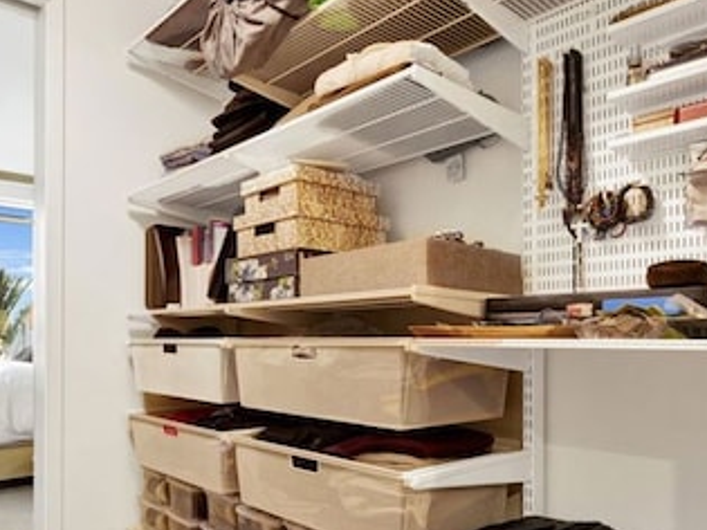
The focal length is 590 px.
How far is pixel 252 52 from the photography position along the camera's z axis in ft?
5.23

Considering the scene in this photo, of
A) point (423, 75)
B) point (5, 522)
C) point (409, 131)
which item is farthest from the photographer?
point (5, 522)

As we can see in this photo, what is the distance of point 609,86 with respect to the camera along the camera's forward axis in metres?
1.38

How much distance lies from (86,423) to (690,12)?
194cm

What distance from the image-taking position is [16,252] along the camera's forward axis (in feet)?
18.6

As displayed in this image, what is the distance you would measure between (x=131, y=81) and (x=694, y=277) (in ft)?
6.22

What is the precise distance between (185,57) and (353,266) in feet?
4.14

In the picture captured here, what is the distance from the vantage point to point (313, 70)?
1903 millimetres

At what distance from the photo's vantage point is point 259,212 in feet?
5.52

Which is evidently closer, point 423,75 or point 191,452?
point 423,75

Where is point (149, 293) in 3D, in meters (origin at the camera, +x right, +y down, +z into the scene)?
(-0.77, 0.11, 2.11)

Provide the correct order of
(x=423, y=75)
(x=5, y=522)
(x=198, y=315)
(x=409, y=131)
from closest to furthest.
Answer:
(x=423, y=75)
(x=409, y=131)
(x=198, y=315)
(x=5, y=522)

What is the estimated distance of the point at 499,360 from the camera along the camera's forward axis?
132 centimetres

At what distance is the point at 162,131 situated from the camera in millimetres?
2245

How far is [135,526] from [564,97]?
73.4 inches

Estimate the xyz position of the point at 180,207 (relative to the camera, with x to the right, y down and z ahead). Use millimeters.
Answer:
(-678, -212, 2231)

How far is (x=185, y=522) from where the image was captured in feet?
5.71

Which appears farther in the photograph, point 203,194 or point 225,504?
point 203,194

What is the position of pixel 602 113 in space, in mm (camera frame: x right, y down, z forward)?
(509, -305, 1385)

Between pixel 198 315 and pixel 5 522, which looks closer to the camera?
pixel 198 315

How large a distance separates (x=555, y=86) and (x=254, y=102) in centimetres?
89

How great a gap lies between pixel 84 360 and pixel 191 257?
0.52m

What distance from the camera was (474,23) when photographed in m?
1.60
